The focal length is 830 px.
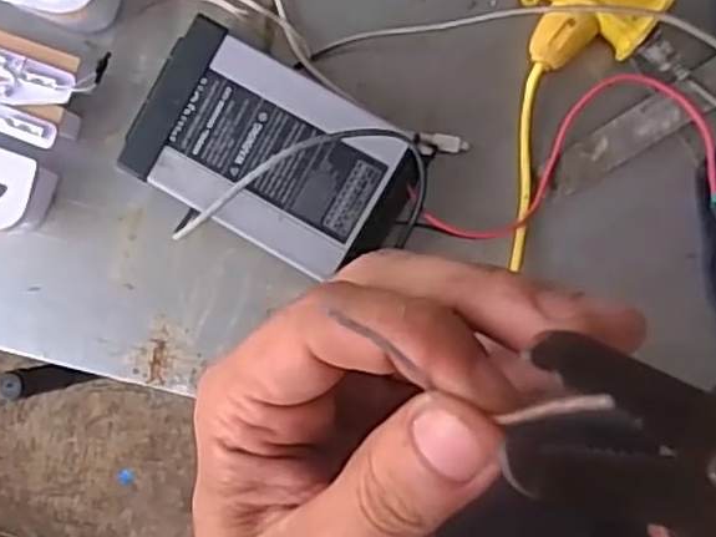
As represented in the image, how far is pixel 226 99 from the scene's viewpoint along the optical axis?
526 mm

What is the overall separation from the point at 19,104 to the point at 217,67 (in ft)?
0.445

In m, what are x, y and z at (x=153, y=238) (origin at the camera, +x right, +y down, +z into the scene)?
(-0.148, -0.022, 0.582)

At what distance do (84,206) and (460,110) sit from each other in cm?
27.1

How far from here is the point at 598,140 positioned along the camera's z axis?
1.863ft

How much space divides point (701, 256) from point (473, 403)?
0.458 metres

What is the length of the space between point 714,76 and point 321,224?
25.4 centimetres

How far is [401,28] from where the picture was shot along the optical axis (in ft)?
1.880

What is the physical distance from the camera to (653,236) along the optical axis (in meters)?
0.578

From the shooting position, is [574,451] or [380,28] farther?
[380,28]

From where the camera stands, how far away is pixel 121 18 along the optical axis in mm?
573

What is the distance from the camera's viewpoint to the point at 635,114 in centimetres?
56.2

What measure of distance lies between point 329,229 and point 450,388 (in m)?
0.371

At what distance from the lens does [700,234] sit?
57.3 cm

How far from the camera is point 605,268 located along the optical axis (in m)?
0.583

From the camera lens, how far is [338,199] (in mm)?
528

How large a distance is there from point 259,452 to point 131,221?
16.47 inches

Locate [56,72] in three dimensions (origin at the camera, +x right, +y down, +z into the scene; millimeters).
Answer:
(-199, -129, 522)

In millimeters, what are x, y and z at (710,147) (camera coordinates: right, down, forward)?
(215, -75, 559)
